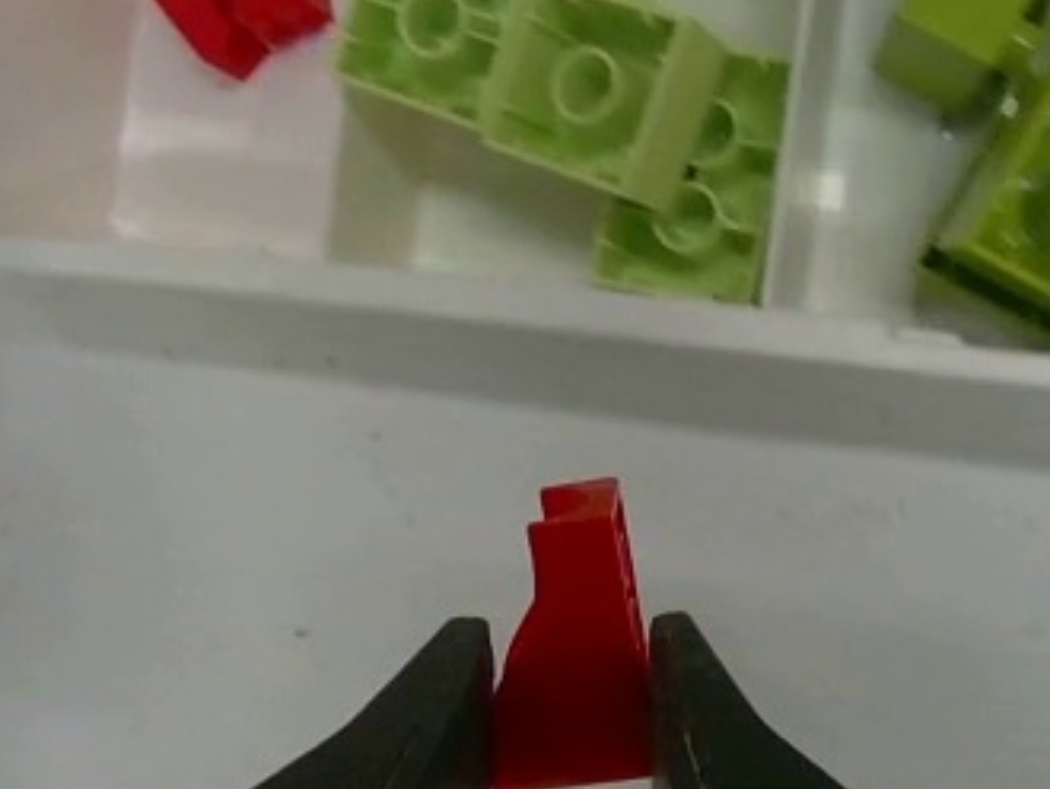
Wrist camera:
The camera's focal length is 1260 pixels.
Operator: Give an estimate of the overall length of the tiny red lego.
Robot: 1.4 inches
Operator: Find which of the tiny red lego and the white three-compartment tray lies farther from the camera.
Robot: the white three-compartment tray
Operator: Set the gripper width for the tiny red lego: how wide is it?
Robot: 0.6 inches
